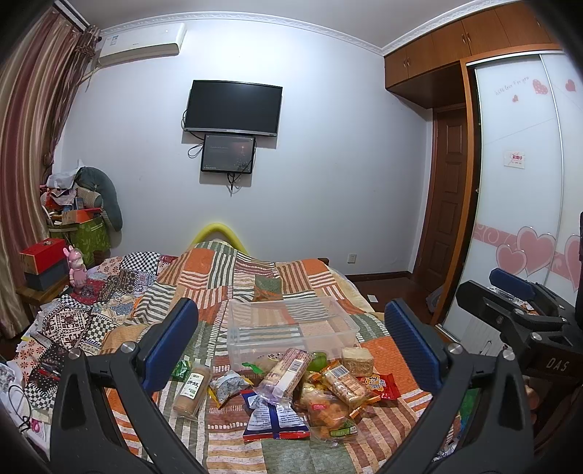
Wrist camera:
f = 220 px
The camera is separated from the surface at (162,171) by 1.50 m.
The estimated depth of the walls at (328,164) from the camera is 1.86 m.
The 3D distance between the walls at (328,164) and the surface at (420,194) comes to 1.20 m.
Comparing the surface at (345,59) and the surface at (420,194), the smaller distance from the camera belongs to the surface at (345,59).
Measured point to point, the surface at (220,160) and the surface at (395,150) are 1.68 m apart.
